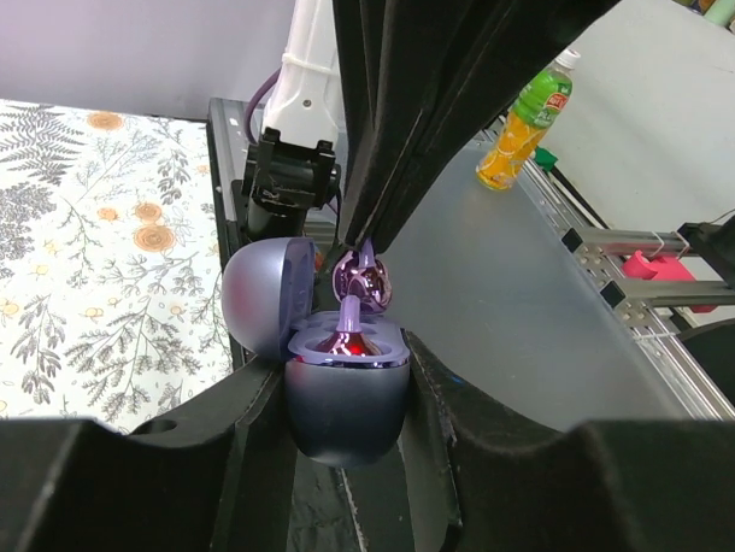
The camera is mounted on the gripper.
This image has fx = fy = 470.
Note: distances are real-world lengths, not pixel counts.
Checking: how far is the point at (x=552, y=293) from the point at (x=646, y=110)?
191.0 cm.

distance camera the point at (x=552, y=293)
63.7 cm.

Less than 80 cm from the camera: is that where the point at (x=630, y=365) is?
Yes.

